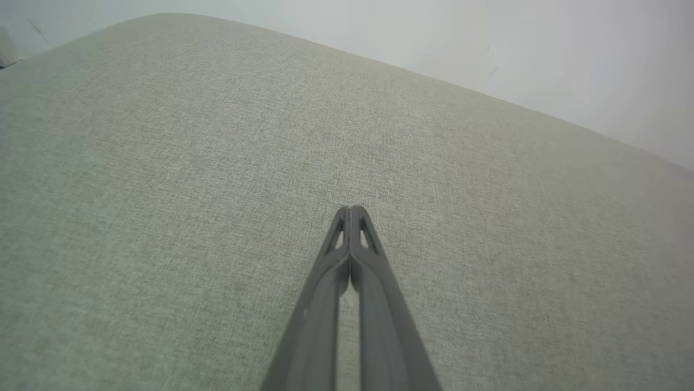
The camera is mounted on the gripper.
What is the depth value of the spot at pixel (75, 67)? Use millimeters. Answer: 220 mm, roughly.
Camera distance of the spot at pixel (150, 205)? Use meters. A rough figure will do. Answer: The camera is 0.15 m from the spot at pixel (150, 205).
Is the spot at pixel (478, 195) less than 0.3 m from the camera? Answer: yes
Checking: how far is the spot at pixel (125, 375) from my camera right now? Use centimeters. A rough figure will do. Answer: Looks like 11 cm.
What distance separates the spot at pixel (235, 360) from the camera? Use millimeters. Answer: Close to 117 mm.
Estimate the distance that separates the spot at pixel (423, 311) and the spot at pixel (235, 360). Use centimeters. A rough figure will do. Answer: Close to 10 cm.
